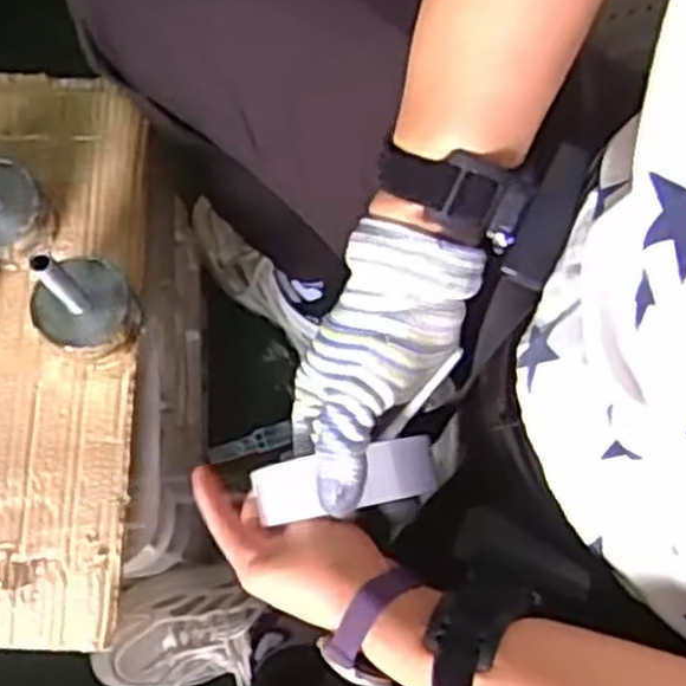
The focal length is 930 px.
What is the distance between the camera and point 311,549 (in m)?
0.494

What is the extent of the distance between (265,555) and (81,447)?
167 mm

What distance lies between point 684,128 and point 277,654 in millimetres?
503

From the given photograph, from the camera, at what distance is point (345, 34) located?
55.6 cm

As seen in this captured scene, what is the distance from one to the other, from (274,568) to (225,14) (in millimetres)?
318

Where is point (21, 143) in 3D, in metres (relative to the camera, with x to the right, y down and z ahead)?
(-0.230, -0.142, 0.661)

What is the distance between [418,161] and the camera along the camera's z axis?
45.7cm

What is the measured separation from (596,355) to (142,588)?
52.4 cm

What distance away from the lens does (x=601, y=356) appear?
1.409 ft

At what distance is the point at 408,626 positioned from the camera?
0.456 metres

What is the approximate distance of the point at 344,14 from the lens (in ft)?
1.806

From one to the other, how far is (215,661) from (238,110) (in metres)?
0.443

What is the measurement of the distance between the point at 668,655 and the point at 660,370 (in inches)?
5.59

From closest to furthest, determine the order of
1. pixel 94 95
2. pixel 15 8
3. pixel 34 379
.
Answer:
1. pixel 34 379
2. pixel 94 95
3. pixel 15 8

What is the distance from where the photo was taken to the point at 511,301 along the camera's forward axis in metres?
0.507

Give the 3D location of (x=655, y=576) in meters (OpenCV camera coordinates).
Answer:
(0.150, 0.112, 0.446)

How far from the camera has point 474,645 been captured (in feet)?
1.431

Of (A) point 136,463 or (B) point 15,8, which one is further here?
(B) point 15,8

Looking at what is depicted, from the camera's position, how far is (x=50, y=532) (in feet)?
1.906

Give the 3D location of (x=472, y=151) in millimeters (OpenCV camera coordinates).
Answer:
(62, -92, 461)

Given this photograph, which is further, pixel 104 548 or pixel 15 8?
pixel 15 8

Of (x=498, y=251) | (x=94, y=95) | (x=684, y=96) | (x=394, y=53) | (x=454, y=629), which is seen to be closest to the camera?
(x=684, y=96)

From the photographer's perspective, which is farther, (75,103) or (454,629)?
(75,103)
